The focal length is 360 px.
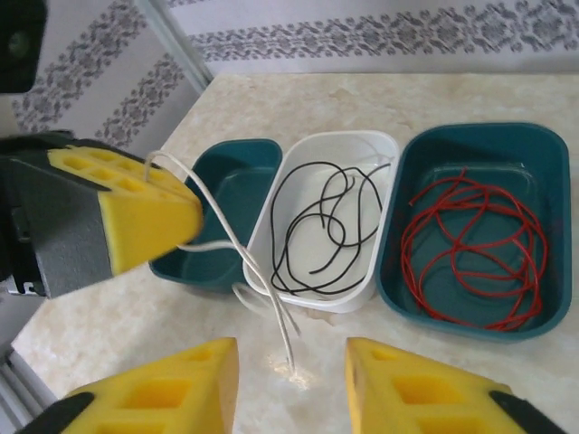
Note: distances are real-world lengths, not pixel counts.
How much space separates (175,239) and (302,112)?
54.8cm

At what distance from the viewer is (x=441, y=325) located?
1.028 feet

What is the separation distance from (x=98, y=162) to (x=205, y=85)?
798mm

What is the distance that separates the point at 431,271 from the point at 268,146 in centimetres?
29.8

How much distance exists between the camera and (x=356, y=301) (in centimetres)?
38.4

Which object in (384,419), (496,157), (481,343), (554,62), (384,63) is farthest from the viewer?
(384,63)

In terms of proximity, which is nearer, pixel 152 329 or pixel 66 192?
pixel 66 192

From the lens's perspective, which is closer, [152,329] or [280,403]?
[280,403]

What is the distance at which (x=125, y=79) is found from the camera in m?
0.740

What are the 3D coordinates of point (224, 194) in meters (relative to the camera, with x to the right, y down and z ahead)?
(-0.111, -0.045, 0.611)

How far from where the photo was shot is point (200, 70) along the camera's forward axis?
0.854m

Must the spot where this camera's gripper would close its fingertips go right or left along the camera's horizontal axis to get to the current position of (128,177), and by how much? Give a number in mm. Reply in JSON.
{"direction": "left", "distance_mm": 68}

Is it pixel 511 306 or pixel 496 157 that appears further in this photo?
pixel 496 157

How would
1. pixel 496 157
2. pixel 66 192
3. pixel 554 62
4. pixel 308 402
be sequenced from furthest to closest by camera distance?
pixel 554 62, pixel 496 157, pixel 308 402, pixel 66 192

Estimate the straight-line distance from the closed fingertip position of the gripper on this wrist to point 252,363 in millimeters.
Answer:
371

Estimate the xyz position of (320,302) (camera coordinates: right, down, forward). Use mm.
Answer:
(32, 85, 370)

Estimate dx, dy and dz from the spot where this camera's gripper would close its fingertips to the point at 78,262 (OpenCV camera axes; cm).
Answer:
(-8.5, -1.9, 4.7)

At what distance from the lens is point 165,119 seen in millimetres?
837

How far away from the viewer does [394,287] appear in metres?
0.398

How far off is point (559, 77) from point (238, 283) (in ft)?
1.683

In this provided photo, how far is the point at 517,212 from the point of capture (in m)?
0.392

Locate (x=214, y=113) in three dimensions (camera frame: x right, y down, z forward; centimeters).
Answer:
(-16.2, -23.3, 77.1)

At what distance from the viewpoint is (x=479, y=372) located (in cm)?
34.0

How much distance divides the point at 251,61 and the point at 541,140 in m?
0.583

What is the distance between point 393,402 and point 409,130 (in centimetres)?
52.5

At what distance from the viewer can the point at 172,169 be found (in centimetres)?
72.1

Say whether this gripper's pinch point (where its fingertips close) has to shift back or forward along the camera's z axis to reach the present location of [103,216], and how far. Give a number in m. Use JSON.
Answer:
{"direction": "forward", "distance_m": 0.039}
